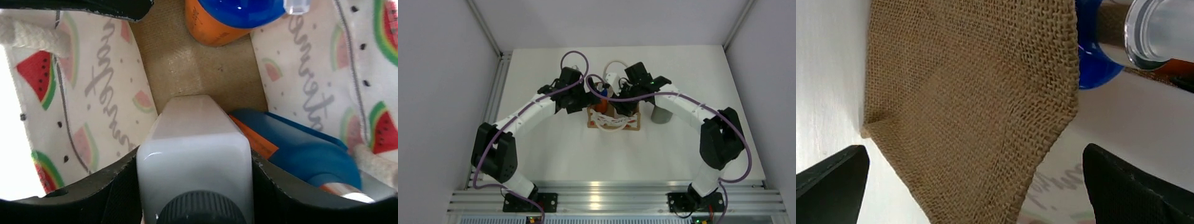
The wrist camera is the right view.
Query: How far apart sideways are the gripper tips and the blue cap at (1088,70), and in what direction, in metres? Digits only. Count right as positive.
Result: 0.042
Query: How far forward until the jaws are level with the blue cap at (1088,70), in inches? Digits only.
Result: 0.6
